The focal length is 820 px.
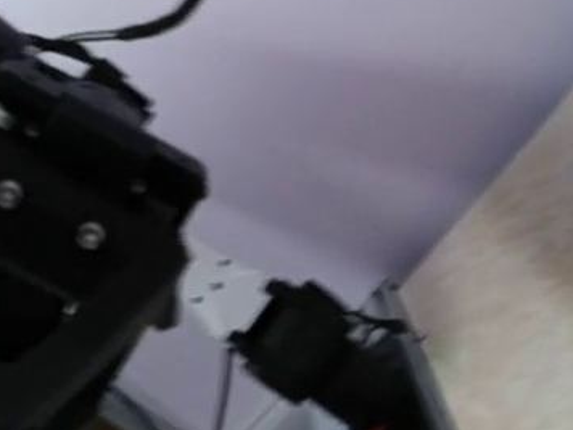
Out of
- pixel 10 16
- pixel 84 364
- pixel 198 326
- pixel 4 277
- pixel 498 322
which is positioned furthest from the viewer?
pixel 198 326

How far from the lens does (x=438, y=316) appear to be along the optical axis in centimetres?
72.1

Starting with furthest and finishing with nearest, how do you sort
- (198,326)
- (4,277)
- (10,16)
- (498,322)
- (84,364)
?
(198,326) → (10,16) → (498,322) → (4,277) → (84,364)

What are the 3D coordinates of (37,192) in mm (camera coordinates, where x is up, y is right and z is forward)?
(5, -58, 185)

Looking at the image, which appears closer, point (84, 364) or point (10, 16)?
point (84, 364)

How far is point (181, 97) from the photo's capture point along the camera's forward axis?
812 mm

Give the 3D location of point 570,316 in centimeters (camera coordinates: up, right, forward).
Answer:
(-7.0, 19.4, 54.6)

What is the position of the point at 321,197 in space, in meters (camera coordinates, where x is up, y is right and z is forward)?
(0.018, 0.036, 0.847)

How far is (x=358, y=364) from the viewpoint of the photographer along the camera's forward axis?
649 millimetres

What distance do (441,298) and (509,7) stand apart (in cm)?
29.6

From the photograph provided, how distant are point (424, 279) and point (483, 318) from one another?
148 mm

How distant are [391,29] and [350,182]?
0.16 meters

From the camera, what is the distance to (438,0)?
784mm

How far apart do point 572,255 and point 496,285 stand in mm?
84

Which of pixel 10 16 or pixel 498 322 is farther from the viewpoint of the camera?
pixel 10 16

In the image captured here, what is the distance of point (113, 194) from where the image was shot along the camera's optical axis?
0.20 meters

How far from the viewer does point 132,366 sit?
88.0cm

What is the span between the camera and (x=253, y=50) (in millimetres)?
798

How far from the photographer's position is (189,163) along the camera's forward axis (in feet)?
0.71

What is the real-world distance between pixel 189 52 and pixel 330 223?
228mm

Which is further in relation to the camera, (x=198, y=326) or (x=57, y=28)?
(x=198, y=326)

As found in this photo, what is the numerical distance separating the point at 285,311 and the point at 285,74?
28.4 cm

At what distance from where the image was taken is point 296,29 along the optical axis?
0.79 meters
